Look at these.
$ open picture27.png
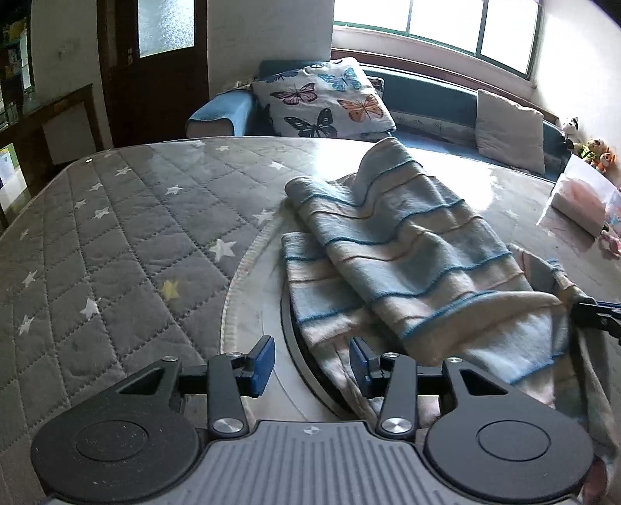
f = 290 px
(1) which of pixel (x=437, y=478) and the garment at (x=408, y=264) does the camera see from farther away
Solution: the garment at (x=408, y=264)
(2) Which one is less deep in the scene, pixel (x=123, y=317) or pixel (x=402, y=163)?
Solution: pixel (x=123, y=317)
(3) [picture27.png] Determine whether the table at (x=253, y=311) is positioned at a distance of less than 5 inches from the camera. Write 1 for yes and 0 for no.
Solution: 0
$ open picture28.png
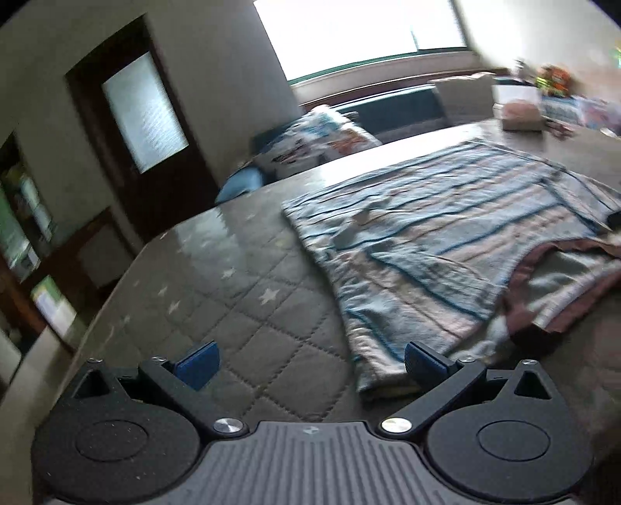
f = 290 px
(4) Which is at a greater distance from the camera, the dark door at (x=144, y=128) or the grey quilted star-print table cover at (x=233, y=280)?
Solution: the dark door
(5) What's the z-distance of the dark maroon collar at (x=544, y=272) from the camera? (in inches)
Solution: 7.0 inches
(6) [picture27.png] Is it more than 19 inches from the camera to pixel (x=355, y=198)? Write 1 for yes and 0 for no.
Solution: 0
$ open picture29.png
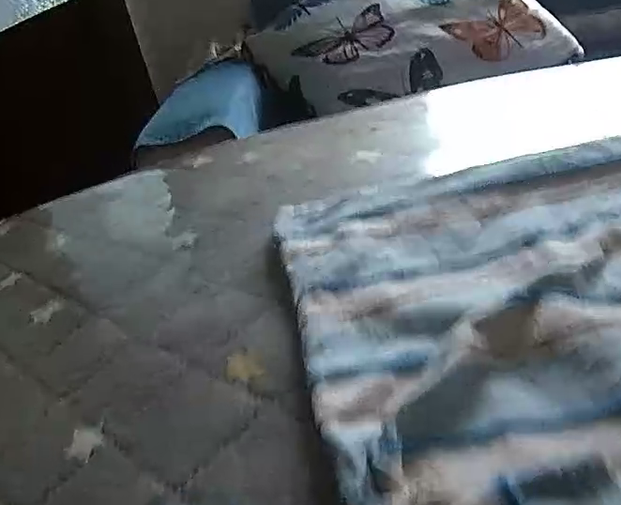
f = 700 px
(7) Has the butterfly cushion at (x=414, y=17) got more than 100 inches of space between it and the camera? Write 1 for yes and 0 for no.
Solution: 0
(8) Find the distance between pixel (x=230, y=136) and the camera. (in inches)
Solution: 47.9 inches
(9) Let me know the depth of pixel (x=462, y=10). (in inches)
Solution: 57.6 inches
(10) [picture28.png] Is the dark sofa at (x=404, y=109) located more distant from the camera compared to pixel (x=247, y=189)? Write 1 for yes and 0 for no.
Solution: 1
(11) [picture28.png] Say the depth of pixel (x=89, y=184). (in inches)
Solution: 69.3 inches
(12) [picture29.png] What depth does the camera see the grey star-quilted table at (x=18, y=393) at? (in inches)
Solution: 13.1 inches
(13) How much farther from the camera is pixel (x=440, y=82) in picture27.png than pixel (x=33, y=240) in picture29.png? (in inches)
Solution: 32.8 inches
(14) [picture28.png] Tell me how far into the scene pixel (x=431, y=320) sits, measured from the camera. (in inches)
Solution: 7.5 inches
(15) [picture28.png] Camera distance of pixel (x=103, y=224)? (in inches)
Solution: 71.7 inches
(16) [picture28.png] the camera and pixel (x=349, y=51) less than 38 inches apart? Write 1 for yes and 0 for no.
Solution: 0
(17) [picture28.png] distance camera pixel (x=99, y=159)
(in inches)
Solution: 66.6 inches
